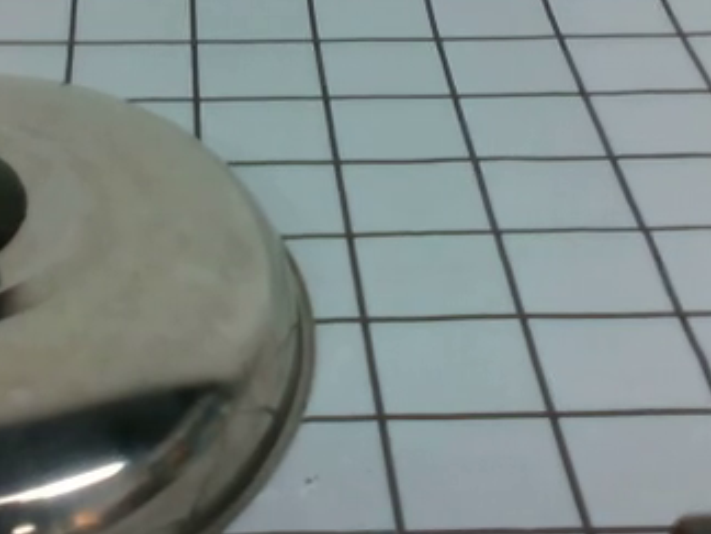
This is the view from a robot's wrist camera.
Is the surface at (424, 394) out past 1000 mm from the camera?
no
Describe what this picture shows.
A shiny metal lid, partly out of frame on the left, sits on a white tiled surface with dark grid lines, and a small bit of a dark object shows at the bottom right corner.
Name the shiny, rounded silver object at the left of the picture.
It looks like a metal pot lid with a dark knob.
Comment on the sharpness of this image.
The image is a little soft and blurry, with little fine detail.
